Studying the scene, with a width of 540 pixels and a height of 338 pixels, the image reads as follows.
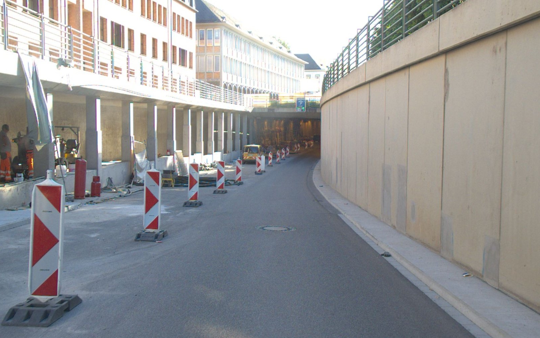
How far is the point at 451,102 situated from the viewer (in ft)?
25.2

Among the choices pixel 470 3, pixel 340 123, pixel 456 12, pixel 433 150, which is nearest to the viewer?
pixel 470 3

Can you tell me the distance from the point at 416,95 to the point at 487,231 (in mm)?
3597

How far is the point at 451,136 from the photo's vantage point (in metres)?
7.59

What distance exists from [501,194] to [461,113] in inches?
59.3

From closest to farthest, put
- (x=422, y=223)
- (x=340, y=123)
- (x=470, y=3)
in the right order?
1. (x=470, y=3)
2. (x=422, y=223)
3. (x=340, y=123)

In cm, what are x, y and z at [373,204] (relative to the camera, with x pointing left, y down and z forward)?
(-255, 82, 1327)

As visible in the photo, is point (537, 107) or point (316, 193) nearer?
point (537, 107)

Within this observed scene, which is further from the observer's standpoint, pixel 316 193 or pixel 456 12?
pixel 316 193

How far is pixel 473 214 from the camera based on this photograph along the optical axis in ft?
22.4

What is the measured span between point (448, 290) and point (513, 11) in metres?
2.91

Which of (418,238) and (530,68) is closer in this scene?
(530,68)

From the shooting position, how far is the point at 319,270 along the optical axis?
7332mm

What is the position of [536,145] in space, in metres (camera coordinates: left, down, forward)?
(-2.60, -0.22, 5.24)

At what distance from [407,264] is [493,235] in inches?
66.6

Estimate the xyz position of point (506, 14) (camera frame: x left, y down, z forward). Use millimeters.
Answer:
(-2499, -1549, 5654)

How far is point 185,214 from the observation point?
44.1ft

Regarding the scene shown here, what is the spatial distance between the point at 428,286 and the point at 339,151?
48.0 feet

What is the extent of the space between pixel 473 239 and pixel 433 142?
2012 millimetres

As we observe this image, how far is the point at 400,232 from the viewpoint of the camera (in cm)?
1018

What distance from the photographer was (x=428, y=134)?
866cm

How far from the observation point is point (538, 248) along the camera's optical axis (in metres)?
5.19

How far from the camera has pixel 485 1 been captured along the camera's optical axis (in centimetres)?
622
